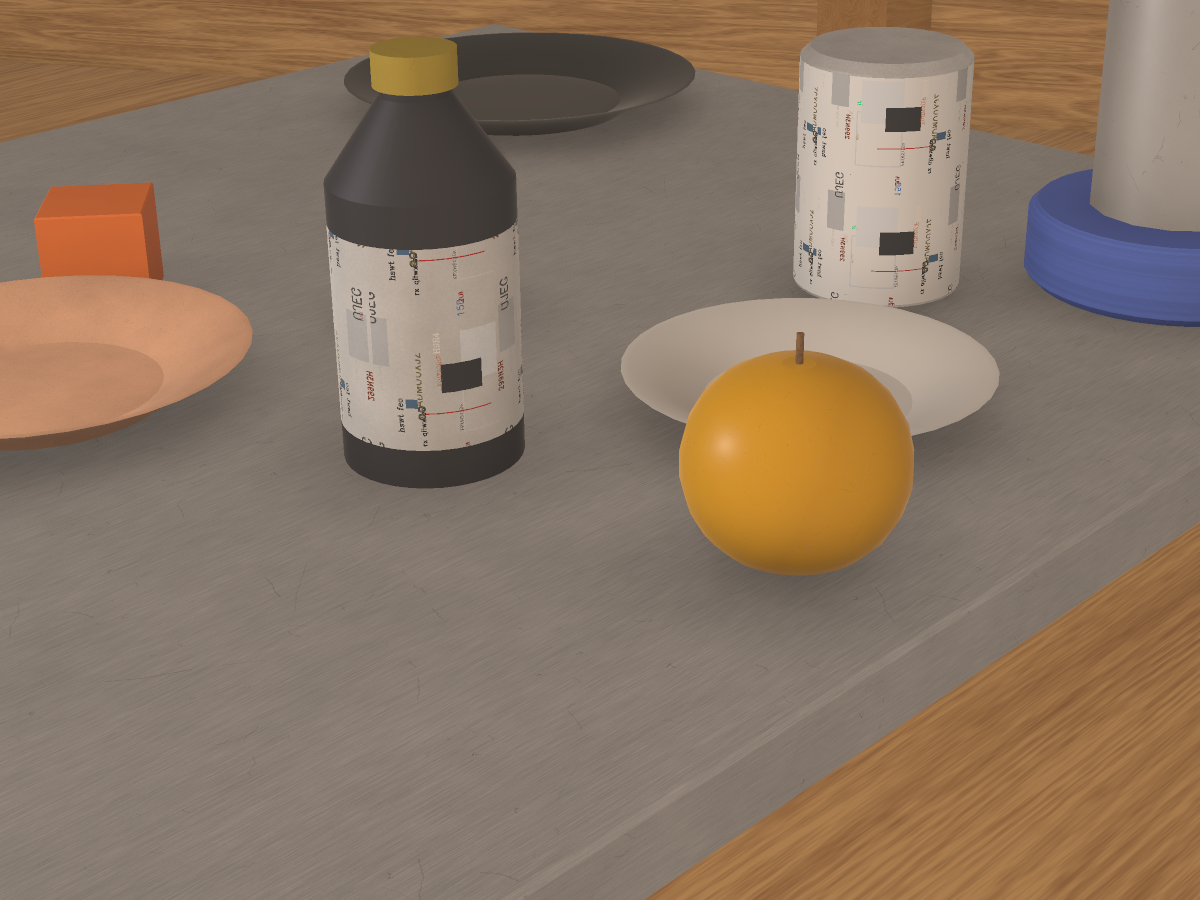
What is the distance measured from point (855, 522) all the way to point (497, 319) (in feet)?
0.52

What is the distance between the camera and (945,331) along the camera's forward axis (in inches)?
31.11

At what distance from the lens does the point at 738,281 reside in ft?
2.93

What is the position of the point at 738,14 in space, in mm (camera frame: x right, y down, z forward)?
(288, -905, 4072)

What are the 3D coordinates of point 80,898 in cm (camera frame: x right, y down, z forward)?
(-13.2, 11.4, 49.7)

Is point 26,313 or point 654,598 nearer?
point 654,598

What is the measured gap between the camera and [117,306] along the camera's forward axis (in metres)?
0.84

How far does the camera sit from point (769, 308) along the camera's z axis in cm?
81.8

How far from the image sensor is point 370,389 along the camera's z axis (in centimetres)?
69.5

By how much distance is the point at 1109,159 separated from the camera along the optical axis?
2.796ft

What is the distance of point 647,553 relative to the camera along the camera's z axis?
2.162 feet

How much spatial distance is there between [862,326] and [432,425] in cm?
20.6

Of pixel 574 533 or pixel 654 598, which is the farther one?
pixel 574 533

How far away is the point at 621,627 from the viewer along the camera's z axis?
61.5 cm

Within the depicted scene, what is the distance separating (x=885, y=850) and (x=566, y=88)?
92.5 cm

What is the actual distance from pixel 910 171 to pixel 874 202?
2.0cm

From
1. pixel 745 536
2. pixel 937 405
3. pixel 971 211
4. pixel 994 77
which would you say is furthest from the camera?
pixel 994 77
